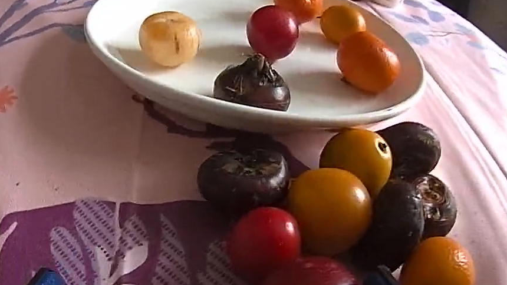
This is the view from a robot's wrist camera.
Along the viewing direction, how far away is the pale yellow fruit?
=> approximately 21.8 cm
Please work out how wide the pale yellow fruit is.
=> approximately 4.0 cm
